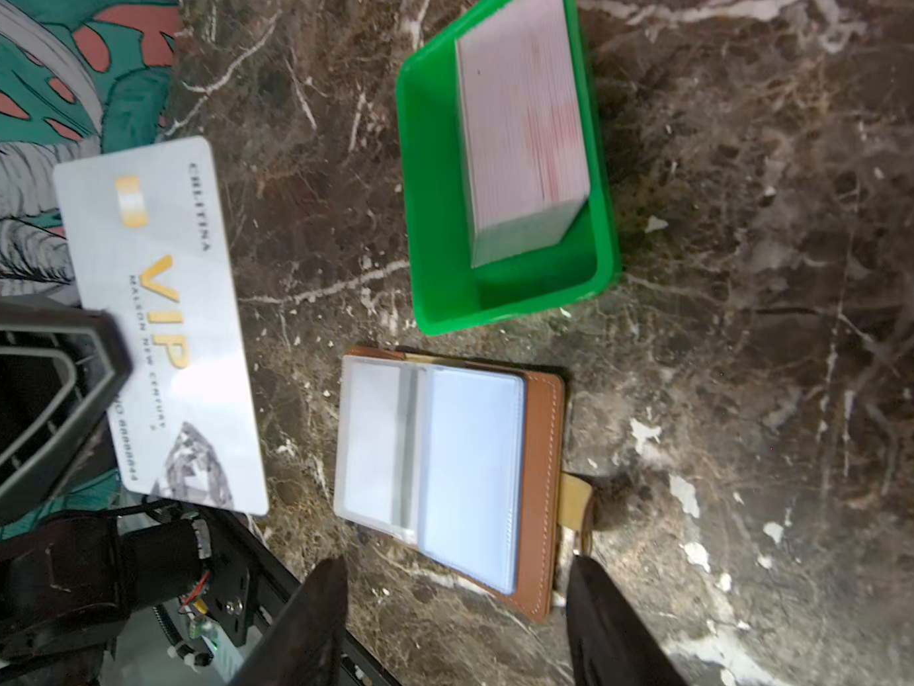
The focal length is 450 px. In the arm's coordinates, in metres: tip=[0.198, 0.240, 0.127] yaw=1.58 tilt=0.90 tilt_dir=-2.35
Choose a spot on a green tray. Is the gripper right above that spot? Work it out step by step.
Green tray: pixel (463, 297)
Going straight down, the gripper lands at: (637, 488)
Error right in the image ≈ -0.077 m
Error up in the image ≈ 0.082 m
Image right, in the arm's axes = (cos(yaw), sin(yaw)) = (cos(1.58), sin(1.58)) = (-0.009, 1.000)
Image up, in the arm's axes = (-sin(yaw), cos(yaw)) = (-1.000, -0.009)
Move = error right × image right + error up × image up = -0.077 × (-0.009, 1.000) + 0.082 × (-1.000, -0.009) = (-0.081, -0.078) m
Target = tip + move = (0.198, 0.240) + (-0.081, -0.078) = (0.117, 0.162) m
Length of the move = √((-0.081)² + (-0.078)²) = 0.112 m
Lined up (within 0.02 m)? 0.112 ≥ 0.02, so no
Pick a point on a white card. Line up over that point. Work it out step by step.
White card: pixel (141, 214)
Going straight down, the gripper lands at: (637, 488)
Error right in the image ≈ -0.056 m
Error up in the image ≈ 0.078 m
Image right, in the arm's axes = (cos(yaw), sin(yaw)) = (cos(1.58), sin(1.58)) = (-0.009, 1.000)
Image up, in the arm's axes = (-sin(yaw), cos(yaw)) = (-1.000, -0.009)
Move = error right × image right + error up × image up = -0.056 × (-0.009, 1.000) + 0.078 × (-1.000, -0.009) = (-0.077, -0.057) m
Target = tip + move = (0.198, 0.240) + (-0.077, -0.057) = (0.121, 0.183) m
Length of the move = √((-0.077)² + (-0.057)²) = 0.096 m
Lined up already (within 0.02 m)? 0.096 ≥ 0.02, so no
